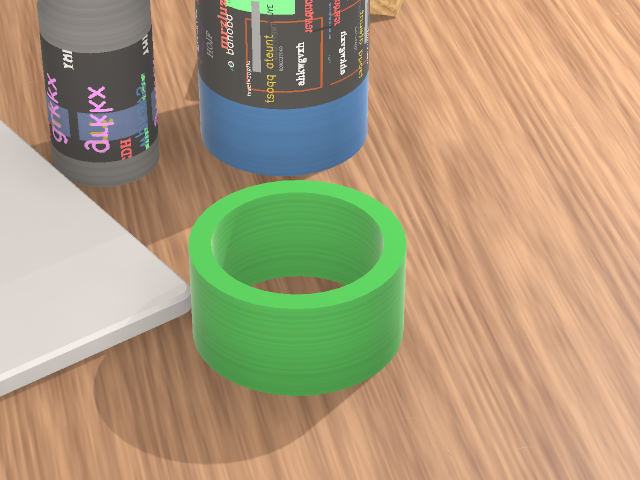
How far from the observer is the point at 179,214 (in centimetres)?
91.1

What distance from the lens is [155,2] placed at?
108.5cm

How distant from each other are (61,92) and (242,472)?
23.9 centimetres

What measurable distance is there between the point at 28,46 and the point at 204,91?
15.3 centimetres

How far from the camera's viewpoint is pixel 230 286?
0.786 m

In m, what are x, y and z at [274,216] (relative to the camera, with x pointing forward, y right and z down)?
(0.849, -0.021, -0.011)

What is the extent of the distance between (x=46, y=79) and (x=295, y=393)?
0.726 ft

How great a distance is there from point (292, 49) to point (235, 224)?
0.106 meters

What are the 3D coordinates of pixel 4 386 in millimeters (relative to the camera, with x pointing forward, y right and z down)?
(797, -136, 63)

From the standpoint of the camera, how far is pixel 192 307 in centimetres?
82.1

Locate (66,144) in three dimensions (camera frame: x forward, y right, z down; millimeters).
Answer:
(922, -126, -48)

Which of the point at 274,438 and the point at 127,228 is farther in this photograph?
the point at 127,228

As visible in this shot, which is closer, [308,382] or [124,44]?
[308,382]

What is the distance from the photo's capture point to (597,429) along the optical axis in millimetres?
784

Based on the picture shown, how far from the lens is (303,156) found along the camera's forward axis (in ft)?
3.061

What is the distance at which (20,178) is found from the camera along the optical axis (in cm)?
91.5

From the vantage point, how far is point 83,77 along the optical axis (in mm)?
893

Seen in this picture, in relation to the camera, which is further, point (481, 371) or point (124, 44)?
point (124, 44)

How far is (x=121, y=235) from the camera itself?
2.876 ft

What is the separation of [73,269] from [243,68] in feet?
0.440

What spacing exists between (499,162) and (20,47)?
286 mm
